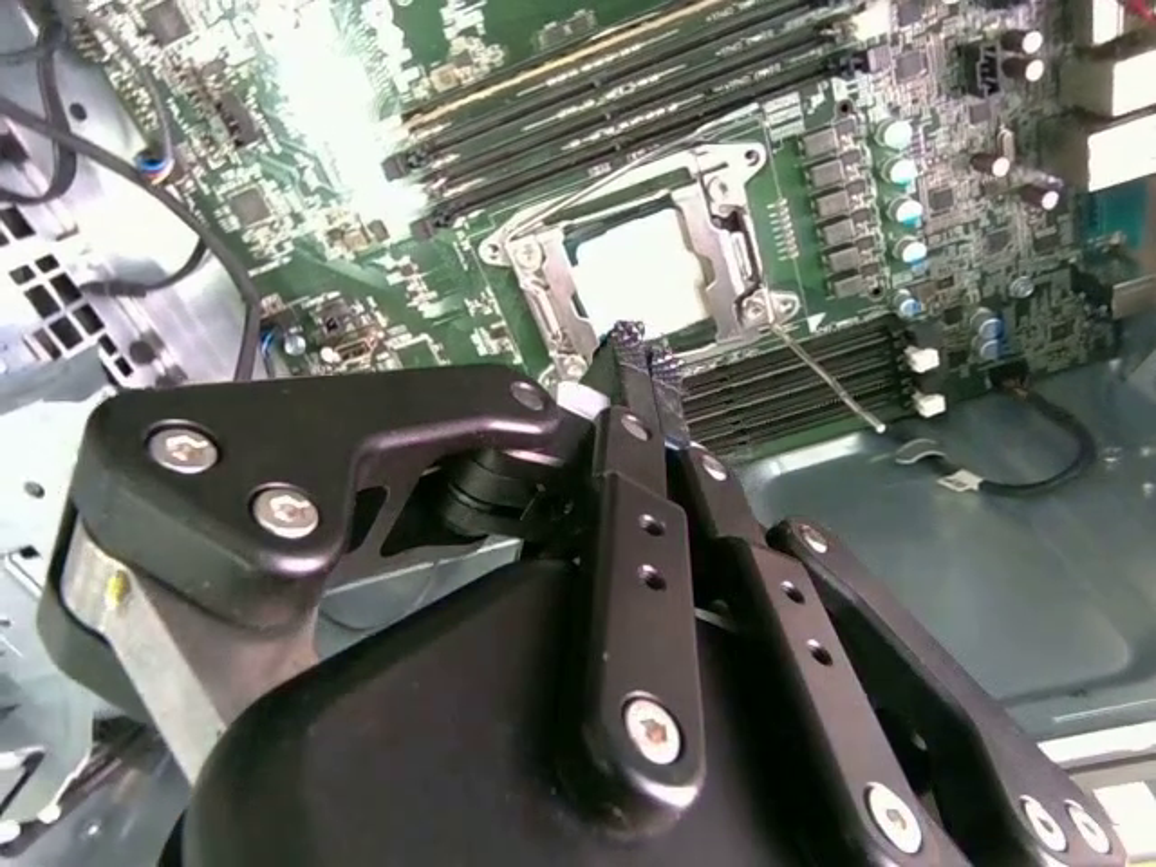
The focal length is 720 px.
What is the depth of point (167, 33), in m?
0.224
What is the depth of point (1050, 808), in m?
0.078
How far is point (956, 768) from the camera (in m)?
0.085
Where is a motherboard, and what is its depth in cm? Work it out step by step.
Location: (885, 188)
Edges: (215, 229), (1142, 229)
Apparent size = 1142 - 215 = 927 px
Physical size: about 31.7 cm
Distance from the camera = focal length * physical size / apparent size = 720 * 31.7 / 927 = 24.6 cm
